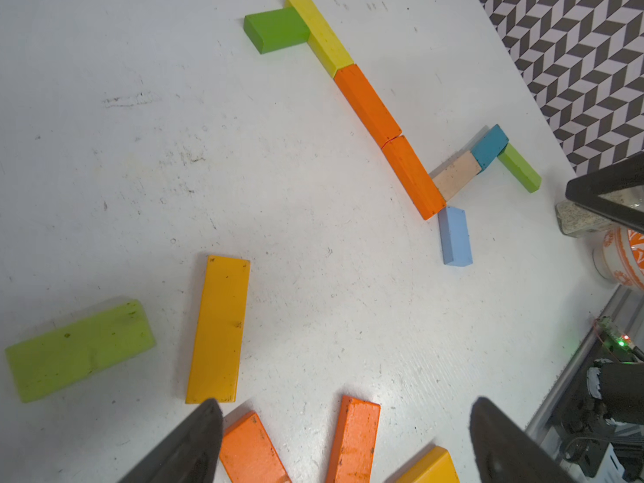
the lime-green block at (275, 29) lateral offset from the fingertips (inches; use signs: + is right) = -2.2
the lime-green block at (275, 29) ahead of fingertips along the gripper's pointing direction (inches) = 11.3
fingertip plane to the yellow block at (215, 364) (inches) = 2.8
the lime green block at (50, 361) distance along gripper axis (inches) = 2.0
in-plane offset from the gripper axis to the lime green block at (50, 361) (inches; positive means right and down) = [-6.0, 1.5]
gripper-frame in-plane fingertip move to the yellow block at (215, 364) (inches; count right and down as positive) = [-3.0, 2.6]
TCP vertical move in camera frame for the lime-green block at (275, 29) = up
